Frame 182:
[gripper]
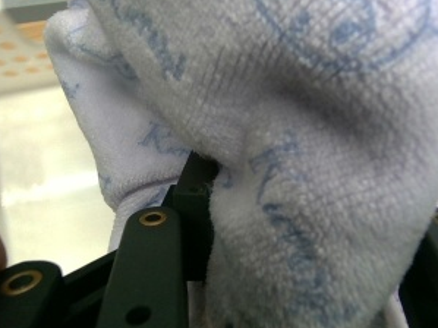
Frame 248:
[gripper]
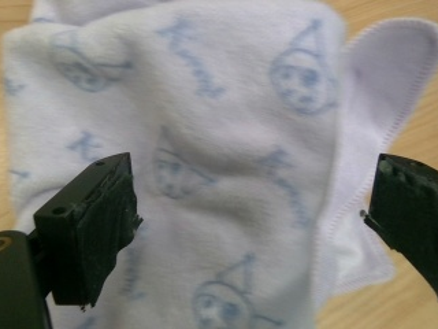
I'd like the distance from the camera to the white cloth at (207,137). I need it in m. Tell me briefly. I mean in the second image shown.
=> Close to 0.095m.
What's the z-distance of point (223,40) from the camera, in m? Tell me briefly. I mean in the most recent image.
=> Approximately 0.092m.
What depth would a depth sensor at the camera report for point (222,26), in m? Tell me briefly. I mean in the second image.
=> Roughly 0.092m from the viewpoint.
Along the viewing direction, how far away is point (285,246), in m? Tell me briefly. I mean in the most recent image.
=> Roughly 0.093m from the viewpoint.
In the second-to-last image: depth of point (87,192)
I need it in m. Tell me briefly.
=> Point (87,192) sits about 0.256m away.
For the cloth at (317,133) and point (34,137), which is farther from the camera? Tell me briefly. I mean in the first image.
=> Point (34,137).
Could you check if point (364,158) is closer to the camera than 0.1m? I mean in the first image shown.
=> yes
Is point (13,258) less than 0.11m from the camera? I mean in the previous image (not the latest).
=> no
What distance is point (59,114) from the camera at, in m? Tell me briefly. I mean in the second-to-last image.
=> The depth is 0.264m.
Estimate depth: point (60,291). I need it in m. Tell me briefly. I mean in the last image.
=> I'd estimate 0.068m.
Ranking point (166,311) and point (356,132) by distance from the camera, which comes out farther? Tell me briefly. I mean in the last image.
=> Point (356,132) is further away.
